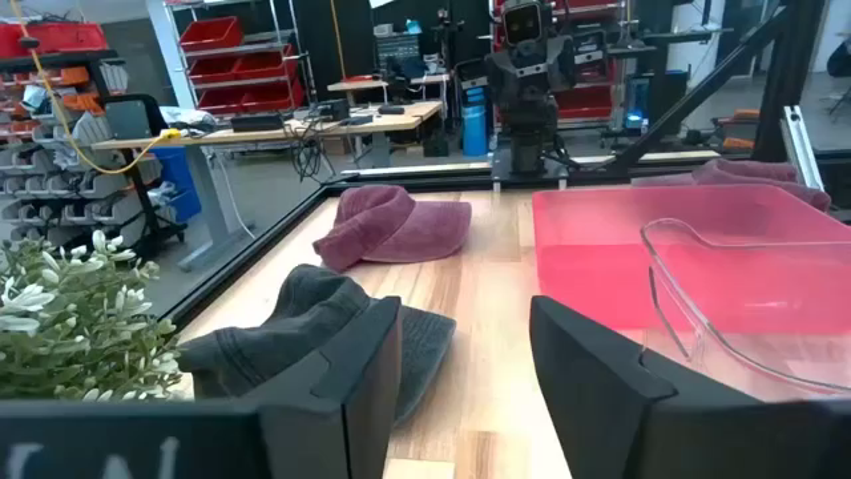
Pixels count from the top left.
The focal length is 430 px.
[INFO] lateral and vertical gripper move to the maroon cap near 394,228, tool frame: left 5.5 centimetres and down 10.9 centimetres
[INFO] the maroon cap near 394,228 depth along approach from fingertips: 40.9 centimetres
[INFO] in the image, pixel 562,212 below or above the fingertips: above
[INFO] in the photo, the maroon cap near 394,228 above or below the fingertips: above
